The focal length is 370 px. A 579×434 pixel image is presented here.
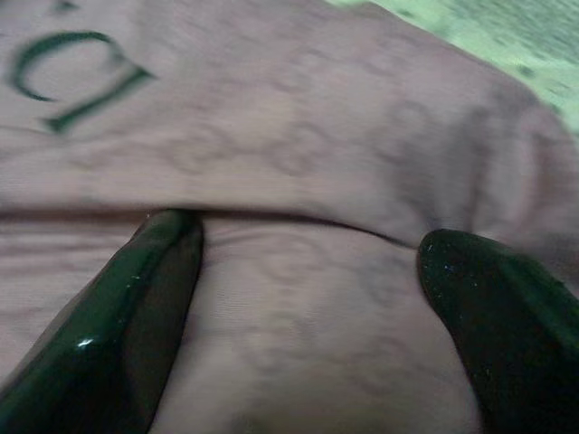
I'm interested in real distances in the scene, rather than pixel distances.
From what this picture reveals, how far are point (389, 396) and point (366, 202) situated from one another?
44mm

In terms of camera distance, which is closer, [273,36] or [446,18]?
[273,36]

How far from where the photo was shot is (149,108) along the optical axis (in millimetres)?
106

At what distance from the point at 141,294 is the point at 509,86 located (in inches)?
4.43

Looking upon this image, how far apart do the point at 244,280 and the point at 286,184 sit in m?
0.025

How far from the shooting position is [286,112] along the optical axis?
96 mm

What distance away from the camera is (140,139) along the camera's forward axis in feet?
0.324

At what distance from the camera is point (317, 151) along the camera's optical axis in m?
0.093

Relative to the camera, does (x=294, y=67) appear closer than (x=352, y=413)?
No

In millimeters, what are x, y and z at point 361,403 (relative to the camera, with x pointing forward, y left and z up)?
(74, -14, -38)

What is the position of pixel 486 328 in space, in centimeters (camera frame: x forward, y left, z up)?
(7.2, -3.9, -2.2)

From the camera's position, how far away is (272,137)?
94 millimetres

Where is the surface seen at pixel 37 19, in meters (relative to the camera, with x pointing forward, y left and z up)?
(0.129, 0.088, 0.069)

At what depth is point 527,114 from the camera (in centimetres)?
10.5

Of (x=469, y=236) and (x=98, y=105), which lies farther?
(x=98, y=105)

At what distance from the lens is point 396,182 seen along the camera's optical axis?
0.310ft

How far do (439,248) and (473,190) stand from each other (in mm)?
26

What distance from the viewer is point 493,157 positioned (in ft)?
0.329

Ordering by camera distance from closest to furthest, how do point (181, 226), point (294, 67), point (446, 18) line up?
point (181, 226)
point (294, 67)
point (446, 18)

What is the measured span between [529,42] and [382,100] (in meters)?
0.105

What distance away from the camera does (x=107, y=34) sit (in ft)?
0.413

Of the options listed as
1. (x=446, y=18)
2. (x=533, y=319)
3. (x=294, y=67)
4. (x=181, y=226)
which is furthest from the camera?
(x=446, y=18)

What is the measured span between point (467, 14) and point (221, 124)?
135mm
